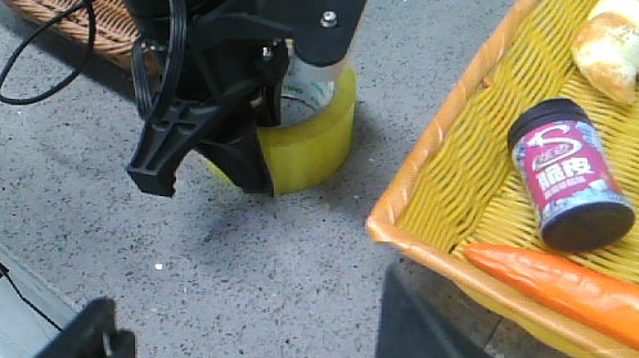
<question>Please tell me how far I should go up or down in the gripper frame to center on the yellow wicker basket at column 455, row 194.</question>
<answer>7.2 centimeters down.</answer>
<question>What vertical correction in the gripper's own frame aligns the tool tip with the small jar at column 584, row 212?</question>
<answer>6.8 centimeters down.</answer>
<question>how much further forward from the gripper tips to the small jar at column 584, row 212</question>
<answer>Approximately 20.6 centimeters.</answer>
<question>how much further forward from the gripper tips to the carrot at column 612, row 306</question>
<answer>Approximately 16.8 centimeters.</answer>
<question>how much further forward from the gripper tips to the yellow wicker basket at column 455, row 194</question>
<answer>Approximately 23.7 centimeters.</answer>
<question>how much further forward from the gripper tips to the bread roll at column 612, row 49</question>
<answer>Approximately 32.1 centimeters.</answer>
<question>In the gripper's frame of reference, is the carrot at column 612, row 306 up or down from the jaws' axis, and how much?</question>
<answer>10.0 centimeters down.</answer>
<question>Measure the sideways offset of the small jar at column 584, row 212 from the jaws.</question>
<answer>17.5 centimeters right.</answer>
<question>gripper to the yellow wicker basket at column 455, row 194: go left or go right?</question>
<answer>Right.</answer>
